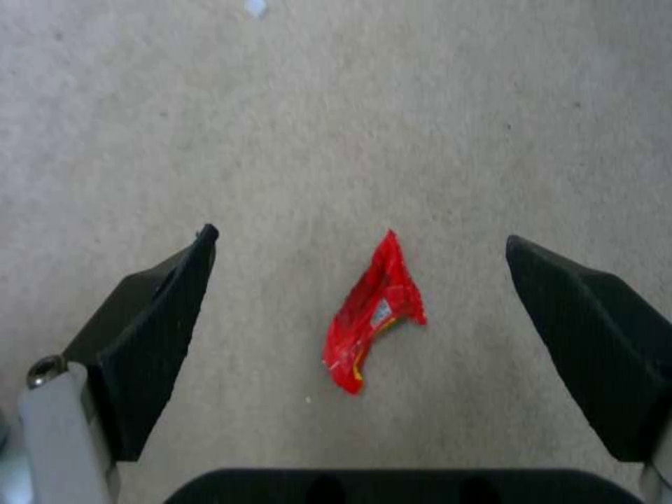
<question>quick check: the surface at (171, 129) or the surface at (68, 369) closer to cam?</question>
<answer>surface at (68, 369)</answer>
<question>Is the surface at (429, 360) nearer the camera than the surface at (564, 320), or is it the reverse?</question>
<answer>surface at (564, 320)</answer>
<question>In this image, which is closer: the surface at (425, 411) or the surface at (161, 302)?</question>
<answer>surface at (161, 302)</answer>
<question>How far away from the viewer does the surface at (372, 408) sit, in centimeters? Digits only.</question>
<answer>19.0</answer>
